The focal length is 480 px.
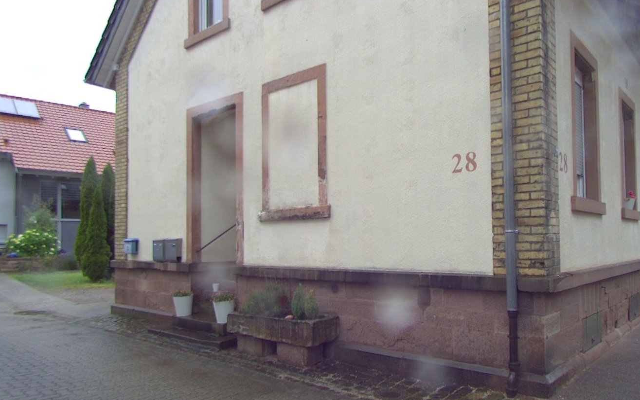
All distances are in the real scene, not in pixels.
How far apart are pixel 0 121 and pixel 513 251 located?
30.6 m

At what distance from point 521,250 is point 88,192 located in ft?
54.7

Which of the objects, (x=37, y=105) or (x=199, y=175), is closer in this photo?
(x=199, y=175)

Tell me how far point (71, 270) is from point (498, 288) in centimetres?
2080

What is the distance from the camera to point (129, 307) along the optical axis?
10198 millimetres

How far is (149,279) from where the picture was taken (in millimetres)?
9771

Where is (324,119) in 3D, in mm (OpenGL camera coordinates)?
(70, 1051, -6683)

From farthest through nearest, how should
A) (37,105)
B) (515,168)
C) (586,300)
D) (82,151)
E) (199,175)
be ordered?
(37,105) > (82,151) > (199,175) > (586,300) > (515,168)

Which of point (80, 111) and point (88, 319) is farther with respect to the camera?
point (80, 111)

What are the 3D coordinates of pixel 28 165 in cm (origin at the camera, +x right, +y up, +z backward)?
(-1474, 165, -2511)

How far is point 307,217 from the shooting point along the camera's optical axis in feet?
22.5

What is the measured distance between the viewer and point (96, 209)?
1751 centimetres

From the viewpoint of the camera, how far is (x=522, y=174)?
15.7 feet

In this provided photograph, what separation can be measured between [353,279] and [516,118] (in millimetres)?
2634

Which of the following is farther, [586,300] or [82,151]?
[82,151]

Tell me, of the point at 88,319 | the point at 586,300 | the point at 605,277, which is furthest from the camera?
the point at 88,319

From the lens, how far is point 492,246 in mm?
4987

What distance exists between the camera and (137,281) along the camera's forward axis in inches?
396

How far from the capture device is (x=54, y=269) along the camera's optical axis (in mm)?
21703

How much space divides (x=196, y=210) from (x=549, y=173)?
616cm

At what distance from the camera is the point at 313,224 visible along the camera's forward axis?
6.76m

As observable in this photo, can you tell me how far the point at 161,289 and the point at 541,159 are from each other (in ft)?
24.3

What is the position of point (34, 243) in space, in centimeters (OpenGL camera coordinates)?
(-1283, -189, -2213)
